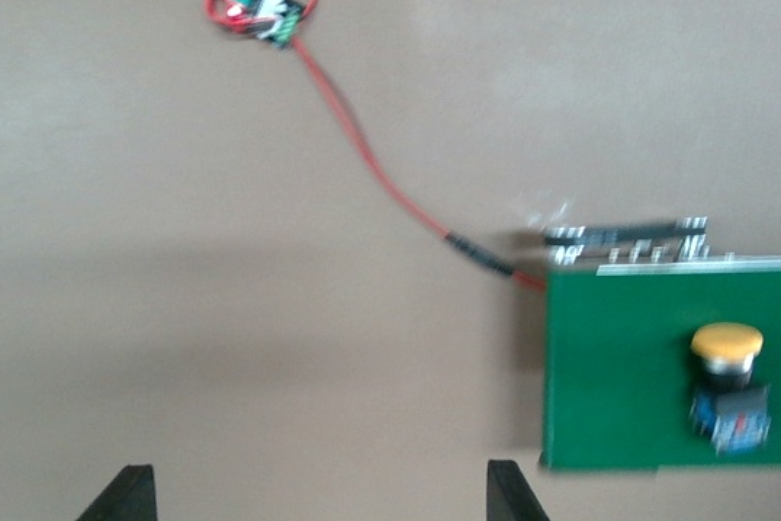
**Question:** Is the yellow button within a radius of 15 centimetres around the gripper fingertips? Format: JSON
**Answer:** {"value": false}

